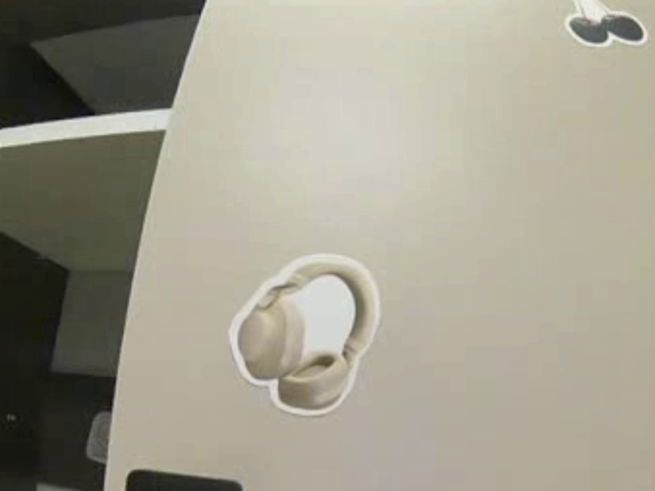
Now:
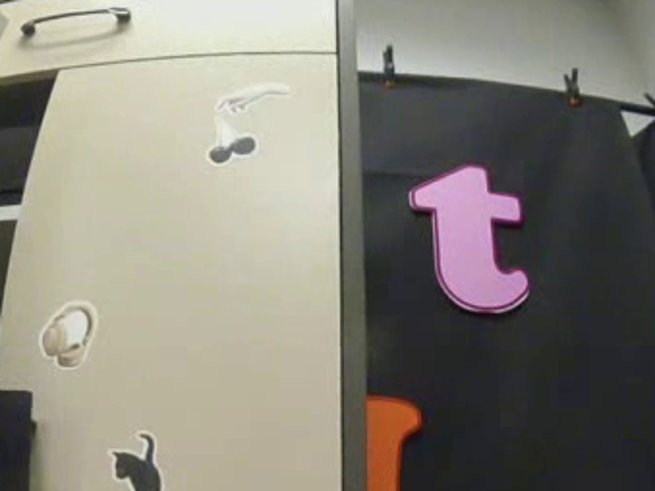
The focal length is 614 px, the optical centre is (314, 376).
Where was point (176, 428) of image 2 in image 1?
out of view
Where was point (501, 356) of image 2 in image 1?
out of view
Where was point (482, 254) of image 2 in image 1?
out of view
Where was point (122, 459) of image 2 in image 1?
out of view
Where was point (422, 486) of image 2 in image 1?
out of view
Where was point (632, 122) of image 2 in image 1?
out of view
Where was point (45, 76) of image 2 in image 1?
out of view
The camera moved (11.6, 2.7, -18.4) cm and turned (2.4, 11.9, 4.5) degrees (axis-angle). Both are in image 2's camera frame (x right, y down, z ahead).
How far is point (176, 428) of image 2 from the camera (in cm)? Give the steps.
Match in image 1: out of view, so can't triangulate
Depth: about 34.8 cm
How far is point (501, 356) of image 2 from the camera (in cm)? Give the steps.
Match in image 1: out of view, so can't triangulate
Depth: about 85.7 cm
